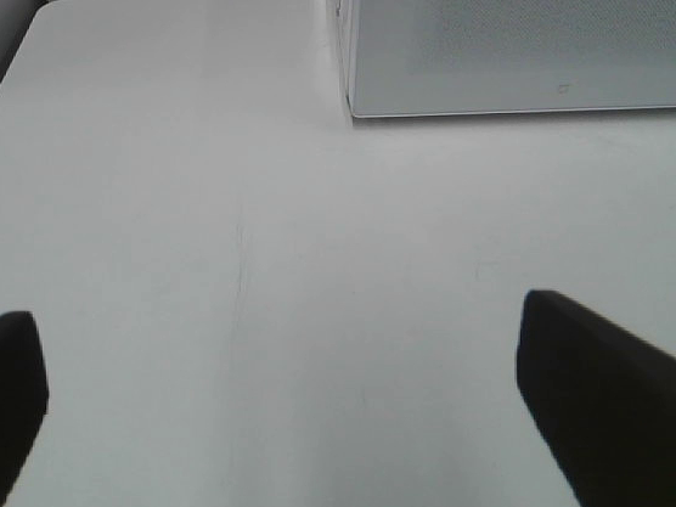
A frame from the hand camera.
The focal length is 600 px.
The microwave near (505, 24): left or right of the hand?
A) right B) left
A
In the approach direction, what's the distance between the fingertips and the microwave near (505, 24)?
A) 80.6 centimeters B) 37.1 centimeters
B
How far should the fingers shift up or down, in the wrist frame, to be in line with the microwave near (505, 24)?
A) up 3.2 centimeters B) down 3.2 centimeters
A
